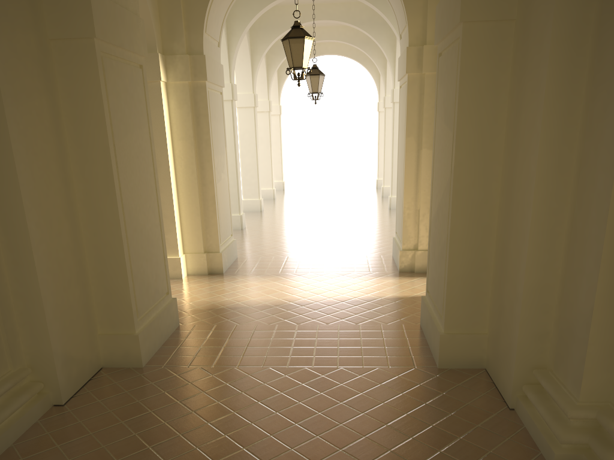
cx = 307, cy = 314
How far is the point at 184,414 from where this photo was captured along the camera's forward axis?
5.23 meters

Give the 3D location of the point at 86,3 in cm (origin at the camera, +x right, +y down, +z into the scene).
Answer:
(-214, -301, 509)

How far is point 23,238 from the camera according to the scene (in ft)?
16.1

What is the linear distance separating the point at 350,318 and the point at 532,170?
12.3ft

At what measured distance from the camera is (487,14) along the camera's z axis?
490 cm

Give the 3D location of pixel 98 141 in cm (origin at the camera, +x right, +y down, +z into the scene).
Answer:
(-221, -182, 554)

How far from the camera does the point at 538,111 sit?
4366 millimetres

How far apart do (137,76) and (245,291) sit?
13.1 feet

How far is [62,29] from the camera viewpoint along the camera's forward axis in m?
5.18

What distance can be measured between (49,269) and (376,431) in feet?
11.7

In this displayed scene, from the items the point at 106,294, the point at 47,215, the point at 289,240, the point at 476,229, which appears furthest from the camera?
the point at 289,240

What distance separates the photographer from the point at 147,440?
4789 mm

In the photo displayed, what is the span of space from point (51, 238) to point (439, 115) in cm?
451

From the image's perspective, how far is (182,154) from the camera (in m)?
9.81

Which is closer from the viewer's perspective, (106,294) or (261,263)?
(106,294)

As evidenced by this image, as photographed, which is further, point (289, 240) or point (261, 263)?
point (289, 240)

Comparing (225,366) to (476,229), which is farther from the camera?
(225,366)

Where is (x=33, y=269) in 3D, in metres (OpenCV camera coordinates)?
(-2.60, -0.42, 4.99)

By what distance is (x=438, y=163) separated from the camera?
20.6ft

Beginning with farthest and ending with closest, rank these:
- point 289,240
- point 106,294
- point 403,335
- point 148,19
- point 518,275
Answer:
point 289,240, point 148,19, point 403,335, point 106,294, point 518,275

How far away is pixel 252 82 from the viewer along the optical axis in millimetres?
17776

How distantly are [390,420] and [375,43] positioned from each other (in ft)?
64.2

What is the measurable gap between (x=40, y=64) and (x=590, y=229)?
5.18 metres
